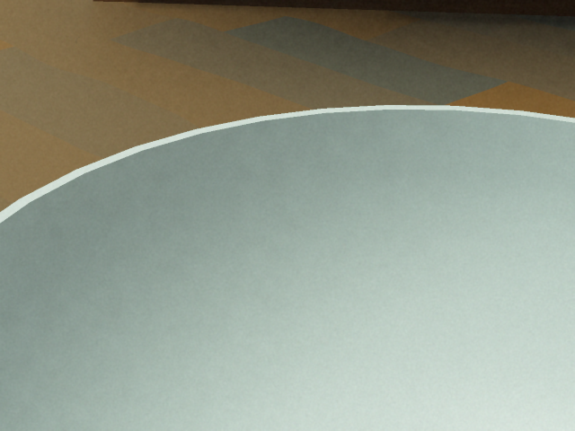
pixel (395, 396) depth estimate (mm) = 249
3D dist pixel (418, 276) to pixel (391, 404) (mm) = 35
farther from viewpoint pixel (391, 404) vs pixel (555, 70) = pixel (555, 70)
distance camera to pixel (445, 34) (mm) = 556
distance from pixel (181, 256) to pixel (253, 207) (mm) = 23
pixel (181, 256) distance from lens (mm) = 240
